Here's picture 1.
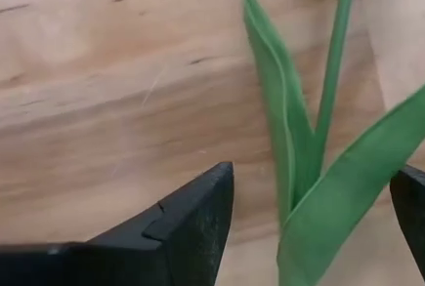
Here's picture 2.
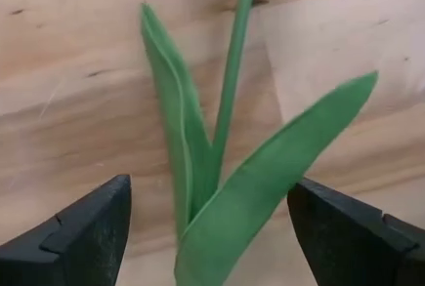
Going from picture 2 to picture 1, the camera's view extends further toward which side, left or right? Left.
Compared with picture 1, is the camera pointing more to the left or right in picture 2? Right.
